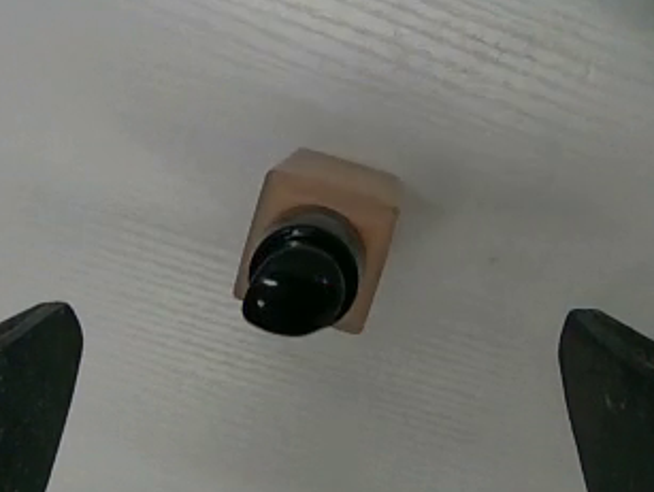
Which is more close to camera, pixel 582,288 or pixel 37,341?

pixel 37,341

How far into the scene is pixel 50,407, counting from the camera?

approximately 13.9 cm

Quick one: depth of pixel 550,265?

approximately 24.8 cm

Find out if pixel 297,105 is farther than 10 cm from the camera

yes

What's the distance from my viewpoint to pixel 540,263?

approximately 24.8 cm

How far is pixel 248,167 from me, looking through this camera?

approximately 24.8 cm

If I drew a straight line from pixel 582,288 to pixel 550,265, how long would it be?

approximately 1.2 cm

